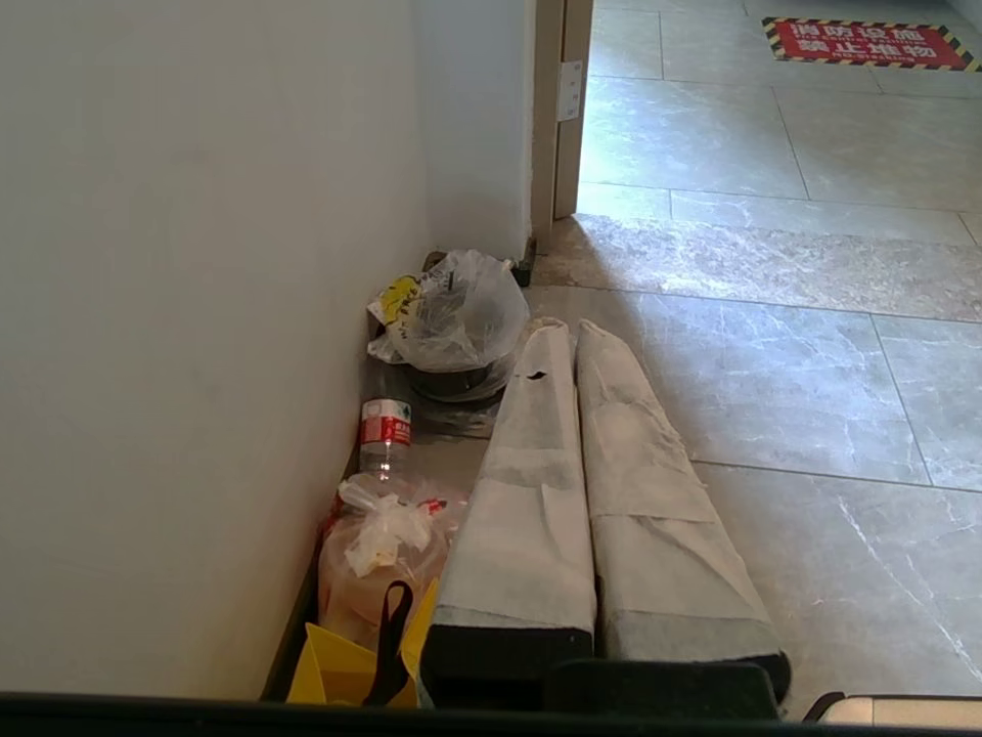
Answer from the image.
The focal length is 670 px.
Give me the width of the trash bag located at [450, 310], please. 8.1 inches.
